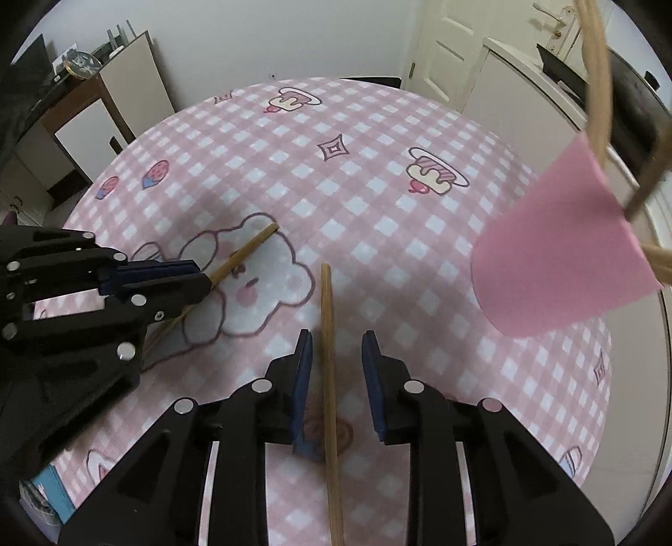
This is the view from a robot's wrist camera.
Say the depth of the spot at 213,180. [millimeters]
about 169mm
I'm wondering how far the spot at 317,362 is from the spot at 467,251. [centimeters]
about 11.8cm
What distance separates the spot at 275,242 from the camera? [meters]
about 0.152m
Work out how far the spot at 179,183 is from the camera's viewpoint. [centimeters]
about 16.8cm
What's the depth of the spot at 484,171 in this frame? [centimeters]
about 18.6cm
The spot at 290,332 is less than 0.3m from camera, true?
yes
